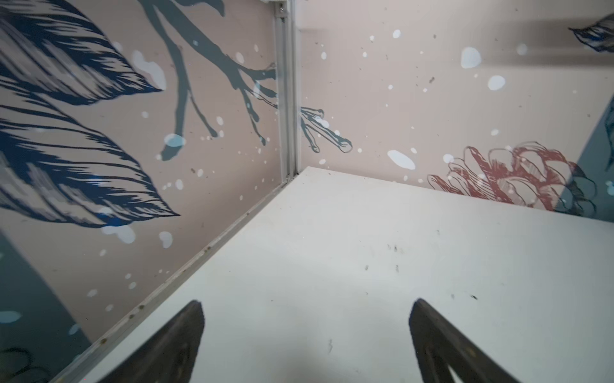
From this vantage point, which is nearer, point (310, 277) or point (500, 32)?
point (310, 277)

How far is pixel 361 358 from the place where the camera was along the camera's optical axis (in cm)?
19.6

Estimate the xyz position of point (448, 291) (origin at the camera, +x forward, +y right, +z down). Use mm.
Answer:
(254, 168, 116)

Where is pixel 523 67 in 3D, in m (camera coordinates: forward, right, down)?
(0.359, 0.365, -0.186)

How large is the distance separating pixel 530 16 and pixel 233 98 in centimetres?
49.2

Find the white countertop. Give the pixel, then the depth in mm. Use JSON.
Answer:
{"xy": [398, 248], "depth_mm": 313}

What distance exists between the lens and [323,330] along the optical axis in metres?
0.22

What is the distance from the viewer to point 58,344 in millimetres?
223

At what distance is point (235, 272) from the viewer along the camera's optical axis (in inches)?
10.97

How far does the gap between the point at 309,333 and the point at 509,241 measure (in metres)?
0.33

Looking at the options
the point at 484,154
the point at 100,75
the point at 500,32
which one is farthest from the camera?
the point at 484,154

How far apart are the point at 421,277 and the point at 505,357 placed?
9.2cm

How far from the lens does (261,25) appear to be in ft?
1.36

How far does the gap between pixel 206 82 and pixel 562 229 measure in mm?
608

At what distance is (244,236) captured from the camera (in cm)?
33.8

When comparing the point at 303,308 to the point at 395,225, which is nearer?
the point at 303,308

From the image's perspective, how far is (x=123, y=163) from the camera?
0.25 metres

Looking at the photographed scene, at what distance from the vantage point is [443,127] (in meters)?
0.44
